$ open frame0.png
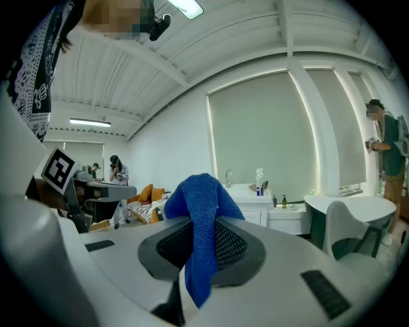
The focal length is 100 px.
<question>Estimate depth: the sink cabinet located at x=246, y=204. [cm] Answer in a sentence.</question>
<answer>Its depth is about 79 cm.</answer>
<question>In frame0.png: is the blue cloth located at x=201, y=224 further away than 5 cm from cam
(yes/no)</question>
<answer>Yes.</answer>
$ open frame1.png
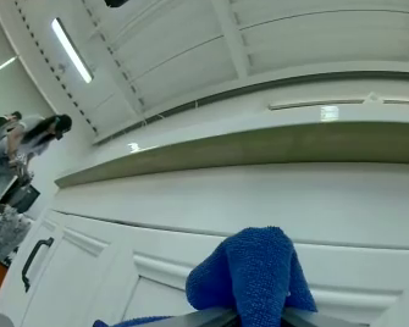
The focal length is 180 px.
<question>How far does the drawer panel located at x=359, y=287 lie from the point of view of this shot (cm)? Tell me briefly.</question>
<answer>6 cm or so.</answer>
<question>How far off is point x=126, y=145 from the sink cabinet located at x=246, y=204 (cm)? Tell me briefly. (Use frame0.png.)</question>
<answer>Roughly 493 cm in a straight line.</answer>
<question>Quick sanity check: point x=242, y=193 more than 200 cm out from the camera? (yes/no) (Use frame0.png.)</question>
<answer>No.</answer>
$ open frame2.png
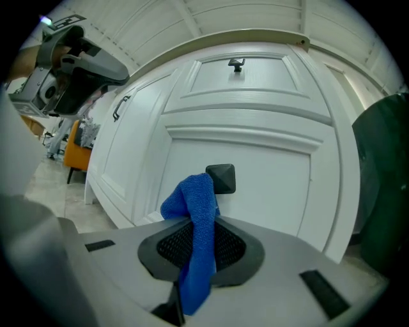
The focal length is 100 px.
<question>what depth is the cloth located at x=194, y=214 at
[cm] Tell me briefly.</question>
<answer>About 9 cm.</answer>
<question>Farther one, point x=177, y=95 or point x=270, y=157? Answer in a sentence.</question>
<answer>Point x=177, y=95 is more distant.</answer>
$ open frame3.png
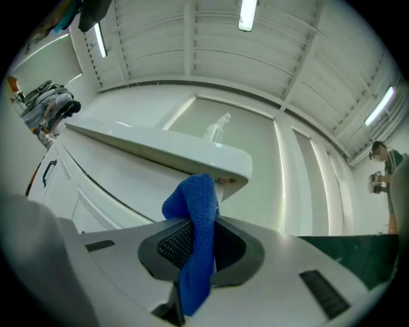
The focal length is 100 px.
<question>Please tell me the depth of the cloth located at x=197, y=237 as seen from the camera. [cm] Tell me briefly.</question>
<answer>Depth: 8 cm.</answer>
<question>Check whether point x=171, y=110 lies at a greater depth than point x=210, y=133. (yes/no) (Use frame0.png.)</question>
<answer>Yes.</answer>
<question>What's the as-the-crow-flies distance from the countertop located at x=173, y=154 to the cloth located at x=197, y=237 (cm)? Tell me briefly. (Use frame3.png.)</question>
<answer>roughly 11 cm</answer>
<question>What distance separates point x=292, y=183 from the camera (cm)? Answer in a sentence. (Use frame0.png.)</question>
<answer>The camera is 103 cm from point x=292, y=183.</answer>
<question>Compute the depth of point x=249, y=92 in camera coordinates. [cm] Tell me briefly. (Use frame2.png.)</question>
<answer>Approximately 12 cm.</answer>
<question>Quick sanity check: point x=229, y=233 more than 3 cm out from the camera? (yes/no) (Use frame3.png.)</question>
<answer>Yes.</answer>
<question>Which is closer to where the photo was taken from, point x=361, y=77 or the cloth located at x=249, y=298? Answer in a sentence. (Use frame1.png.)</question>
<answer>The cloth located at x=249, y=298 is nearer.</answer>
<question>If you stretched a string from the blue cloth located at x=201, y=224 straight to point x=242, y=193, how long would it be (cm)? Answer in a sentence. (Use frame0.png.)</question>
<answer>I get 100 cm.</answer>
